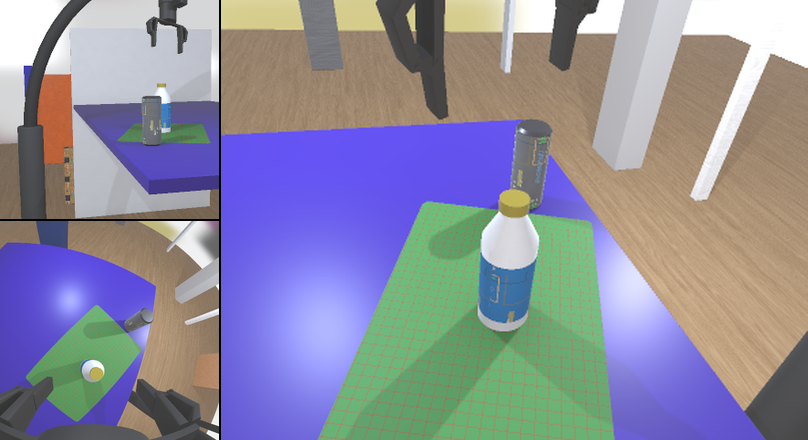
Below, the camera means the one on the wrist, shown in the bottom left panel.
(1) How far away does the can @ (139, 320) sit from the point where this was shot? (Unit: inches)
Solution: about 14.3 in
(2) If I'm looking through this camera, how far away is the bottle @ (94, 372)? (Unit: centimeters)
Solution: about 23.9 cm
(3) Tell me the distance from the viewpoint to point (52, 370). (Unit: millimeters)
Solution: about 351 mm
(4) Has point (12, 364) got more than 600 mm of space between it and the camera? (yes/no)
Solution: no
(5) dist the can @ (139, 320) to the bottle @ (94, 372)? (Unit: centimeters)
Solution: about 21.8 cm
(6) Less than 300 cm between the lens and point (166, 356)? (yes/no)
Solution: yes
